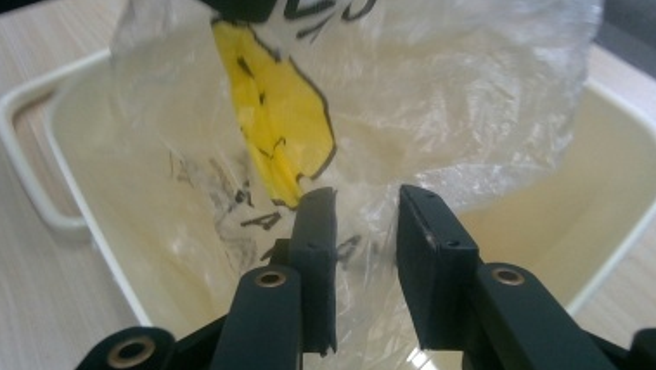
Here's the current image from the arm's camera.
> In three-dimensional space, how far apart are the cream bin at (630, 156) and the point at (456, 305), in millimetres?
About 99 mm, straight-line.
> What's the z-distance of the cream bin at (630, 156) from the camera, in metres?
0.127 m.
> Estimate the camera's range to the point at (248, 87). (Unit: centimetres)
Roughly 11.3 cm from the viewpoint.
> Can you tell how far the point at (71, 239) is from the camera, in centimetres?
25.4 cm or so.
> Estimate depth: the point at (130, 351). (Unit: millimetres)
Approximately 58 mm.
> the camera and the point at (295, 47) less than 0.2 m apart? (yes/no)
Yes.
